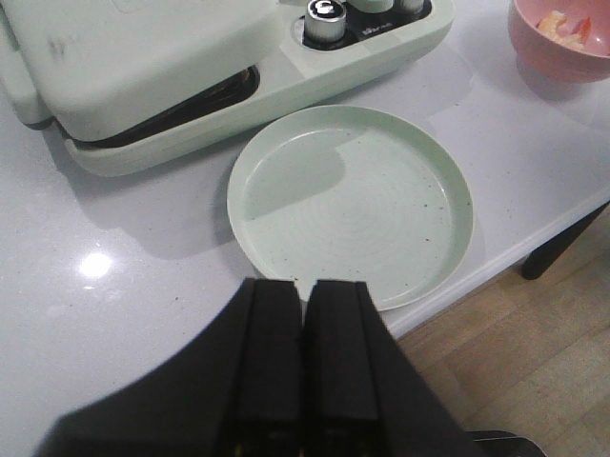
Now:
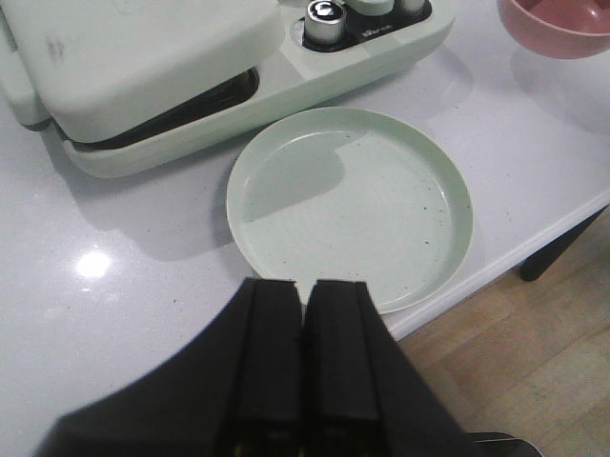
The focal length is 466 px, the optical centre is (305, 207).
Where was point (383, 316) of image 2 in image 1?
[384, 313]
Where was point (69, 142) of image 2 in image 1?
[70, 141]
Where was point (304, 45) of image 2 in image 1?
[304, 43]
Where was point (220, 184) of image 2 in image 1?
[221, 182]
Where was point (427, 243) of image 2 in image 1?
[428, 240]
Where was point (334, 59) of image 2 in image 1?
[334, 57]
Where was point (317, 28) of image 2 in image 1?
[318, 26]
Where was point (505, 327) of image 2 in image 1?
[507, 325]
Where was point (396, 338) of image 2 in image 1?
[397, 335]
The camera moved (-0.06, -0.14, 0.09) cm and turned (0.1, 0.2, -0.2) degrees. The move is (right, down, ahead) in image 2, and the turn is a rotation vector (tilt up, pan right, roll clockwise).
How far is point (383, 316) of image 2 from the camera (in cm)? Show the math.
Same point in image 1: (384, 313)
Lens distortion: small
Corrected for the turn = (384, 313) rotated by (-0.1, -0.2, 0.2) degrees = (382, 314)
Shift in y = 314 - 316 = -2 px, too small to triangulate
Estimated depth ≈ 31.8 cm
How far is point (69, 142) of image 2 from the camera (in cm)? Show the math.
Same point in image 1: (70, 141)
Lens distortion: small
Corrected for the turn = (70, 141) rotated by (-0.1, -0.2, 0.2) degrees = (68, 141)
Shift in x = 68 - 69 = -1 px, too small to triangulate
Estimated depth ≈ 31.3 cm
